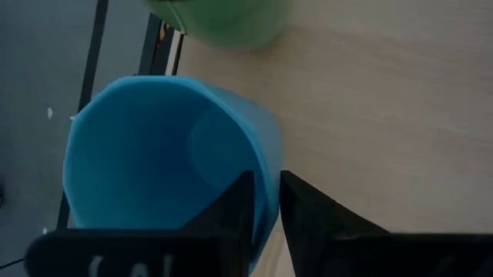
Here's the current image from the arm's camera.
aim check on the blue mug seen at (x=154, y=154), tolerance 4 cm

No

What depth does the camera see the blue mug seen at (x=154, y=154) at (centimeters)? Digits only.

14.0

